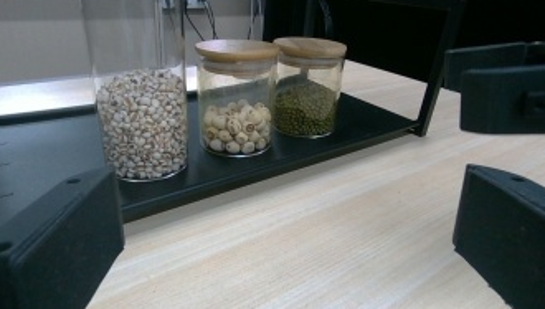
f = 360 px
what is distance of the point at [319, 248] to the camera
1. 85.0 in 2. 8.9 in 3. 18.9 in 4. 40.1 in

2

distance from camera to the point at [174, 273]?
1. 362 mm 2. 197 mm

2

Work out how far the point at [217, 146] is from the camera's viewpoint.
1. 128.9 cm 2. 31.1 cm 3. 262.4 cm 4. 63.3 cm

2

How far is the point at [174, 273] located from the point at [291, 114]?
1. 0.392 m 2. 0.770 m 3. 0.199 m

3

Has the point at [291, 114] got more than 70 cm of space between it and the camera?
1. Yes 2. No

2

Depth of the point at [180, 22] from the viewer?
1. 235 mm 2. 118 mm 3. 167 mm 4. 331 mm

1

